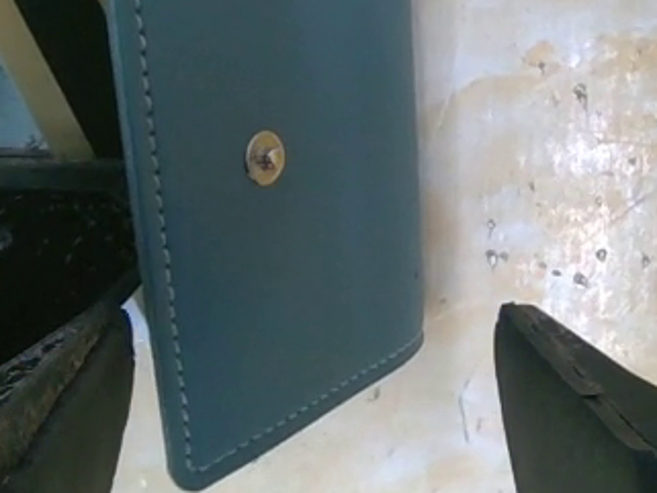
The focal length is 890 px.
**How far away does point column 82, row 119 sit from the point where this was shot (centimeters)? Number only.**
14.3

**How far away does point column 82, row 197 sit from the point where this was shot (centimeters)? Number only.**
14.3

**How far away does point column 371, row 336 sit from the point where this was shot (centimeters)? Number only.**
17.1

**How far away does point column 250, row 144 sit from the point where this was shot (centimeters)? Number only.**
14.2

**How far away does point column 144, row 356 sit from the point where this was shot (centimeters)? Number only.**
21.4

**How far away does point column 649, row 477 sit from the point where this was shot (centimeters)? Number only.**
8.3

